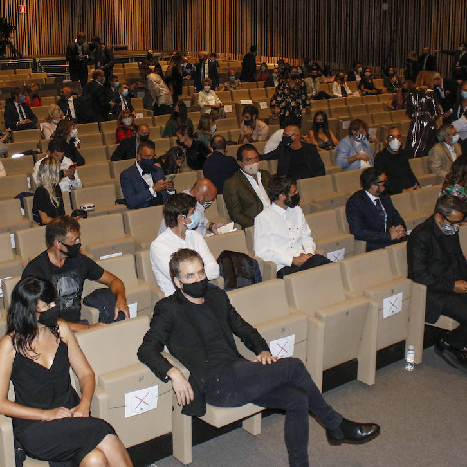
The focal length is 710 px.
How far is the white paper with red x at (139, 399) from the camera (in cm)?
345.7
